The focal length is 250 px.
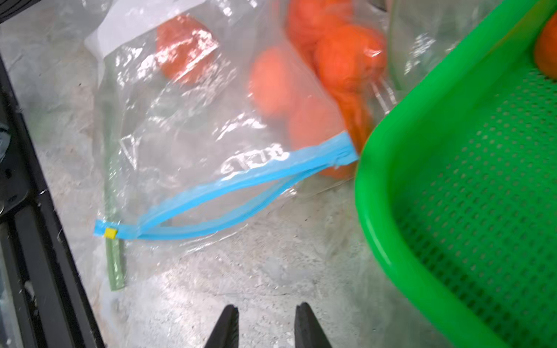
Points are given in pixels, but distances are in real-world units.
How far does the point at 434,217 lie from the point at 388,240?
0.401 feet

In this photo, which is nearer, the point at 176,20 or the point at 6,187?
the point at 176,20

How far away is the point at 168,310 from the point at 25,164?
243mm

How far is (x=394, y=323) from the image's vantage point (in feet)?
0.672

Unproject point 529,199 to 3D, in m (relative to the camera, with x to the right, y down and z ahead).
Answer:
(0.217, 0.021, 0.231)

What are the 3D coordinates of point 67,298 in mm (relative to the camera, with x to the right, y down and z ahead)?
(-200, 110, 220)

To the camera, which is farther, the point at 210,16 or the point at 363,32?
the point at 363,32

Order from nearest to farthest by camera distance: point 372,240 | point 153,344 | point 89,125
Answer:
point 372,240 → point 153,344 → point 89,125

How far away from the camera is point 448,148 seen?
0.827ft

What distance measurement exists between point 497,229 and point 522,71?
16.6 cm

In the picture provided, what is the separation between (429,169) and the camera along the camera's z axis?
246 mm

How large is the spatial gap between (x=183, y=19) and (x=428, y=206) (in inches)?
9.65

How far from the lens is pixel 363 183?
0.492ft

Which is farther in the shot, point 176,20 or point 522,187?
point 522,187

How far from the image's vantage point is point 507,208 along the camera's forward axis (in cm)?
23.1

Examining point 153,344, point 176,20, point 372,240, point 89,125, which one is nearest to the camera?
point 372,240

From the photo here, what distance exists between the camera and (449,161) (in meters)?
0.248

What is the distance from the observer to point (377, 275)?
21.8 centimetres

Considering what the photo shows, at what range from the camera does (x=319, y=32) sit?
9.10 inches

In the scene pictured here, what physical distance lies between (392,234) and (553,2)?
0.869ft

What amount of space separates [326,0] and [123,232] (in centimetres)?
28.4

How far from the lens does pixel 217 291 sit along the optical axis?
0.217 metres

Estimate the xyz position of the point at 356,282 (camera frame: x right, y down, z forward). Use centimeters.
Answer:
(6.5, 8.6, 21.7)
